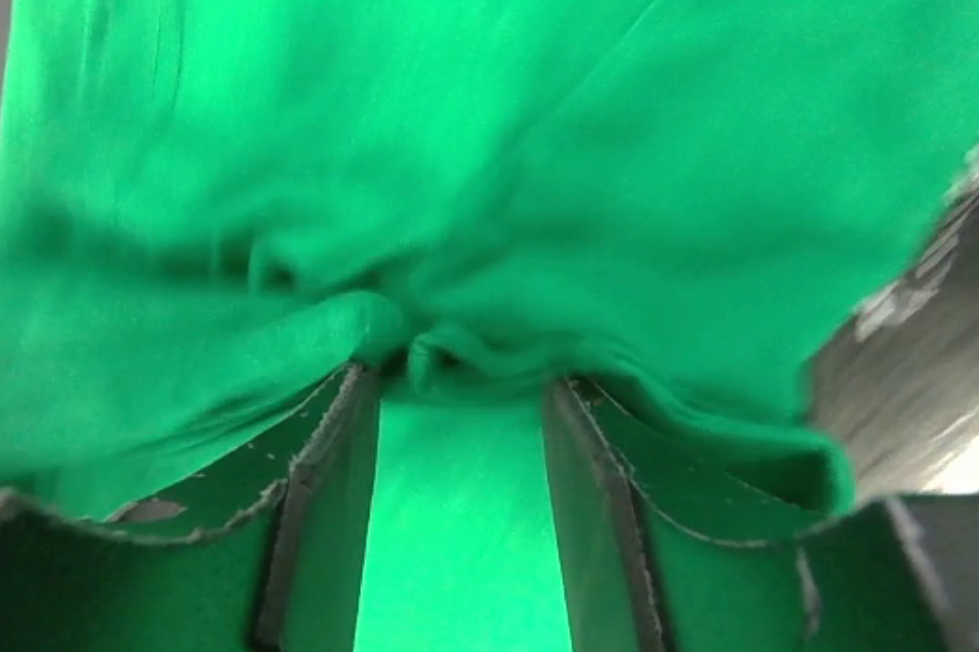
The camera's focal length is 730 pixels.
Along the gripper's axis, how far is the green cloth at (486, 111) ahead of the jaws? about 3.8 centimeters
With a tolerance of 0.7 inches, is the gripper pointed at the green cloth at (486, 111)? no
